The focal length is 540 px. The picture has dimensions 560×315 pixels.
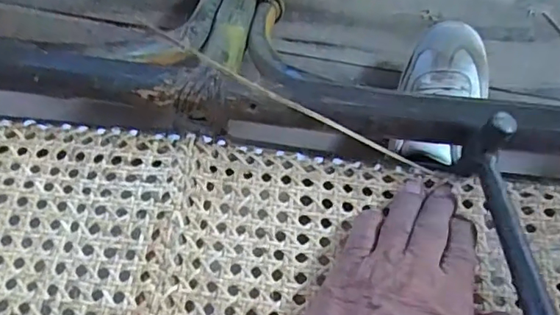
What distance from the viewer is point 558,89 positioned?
65.5cm

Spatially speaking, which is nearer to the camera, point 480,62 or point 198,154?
point 198,154

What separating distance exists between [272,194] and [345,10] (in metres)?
0.40

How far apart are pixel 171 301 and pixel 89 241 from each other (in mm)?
64

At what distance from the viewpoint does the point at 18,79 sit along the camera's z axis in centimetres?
36.6

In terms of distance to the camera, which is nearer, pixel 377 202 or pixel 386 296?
pixel 386 296

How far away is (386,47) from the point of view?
0.67 metres

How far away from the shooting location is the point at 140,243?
0.33 metres

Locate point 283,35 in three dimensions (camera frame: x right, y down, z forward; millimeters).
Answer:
(4, -149, 665)

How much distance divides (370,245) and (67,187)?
19.2 cm

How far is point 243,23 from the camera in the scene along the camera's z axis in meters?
0.49

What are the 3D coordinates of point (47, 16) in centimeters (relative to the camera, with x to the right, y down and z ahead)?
(-28.5, -17.2, 66.7)

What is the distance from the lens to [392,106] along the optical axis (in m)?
0.37

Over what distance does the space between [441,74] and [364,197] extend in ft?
0.93

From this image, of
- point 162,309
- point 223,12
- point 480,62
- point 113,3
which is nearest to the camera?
point 162,309

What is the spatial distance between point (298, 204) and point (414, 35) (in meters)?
0.39

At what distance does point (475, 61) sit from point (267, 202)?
13.50 inches

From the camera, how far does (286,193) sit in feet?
1.15

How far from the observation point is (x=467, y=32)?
58.6 centimetres

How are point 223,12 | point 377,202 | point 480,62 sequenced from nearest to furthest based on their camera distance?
1. point 377,202
2. point 223,12
3. point 480,62

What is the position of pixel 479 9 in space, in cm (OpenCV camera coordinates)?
(24.9, -18.5, 68.0)

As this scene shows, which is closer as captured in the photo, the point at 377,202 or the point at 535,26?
the point at 377,202

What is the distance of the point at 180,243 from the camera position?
326 mm
